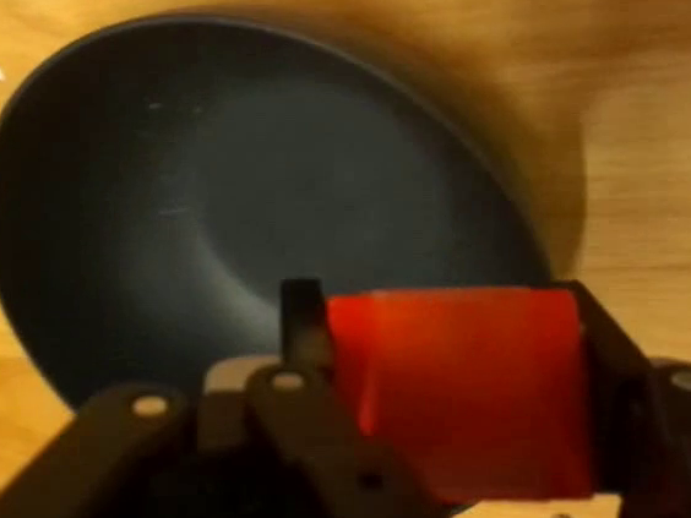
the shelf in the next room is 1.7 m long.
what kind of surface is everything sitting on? it looks like a light brown wooden surface with visible grain.
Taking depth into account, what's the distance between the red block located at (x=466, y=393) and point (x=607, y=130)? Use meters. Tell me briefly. About 0.14 m apart.
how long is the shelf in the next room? the shelf in the next room is 1.7 m long.
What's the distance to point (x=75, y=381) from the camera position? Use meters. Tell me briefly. 0.31 m.
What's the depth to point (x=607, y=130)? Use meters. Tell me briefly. 0.26 m or so.
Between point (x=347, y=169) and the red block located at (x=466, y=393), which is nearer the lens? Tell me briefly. Pretty sure it's the red block located at (x=466, y=393).
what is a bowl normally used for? holding or serving food
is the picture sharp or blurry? pretty blurry, especially up close
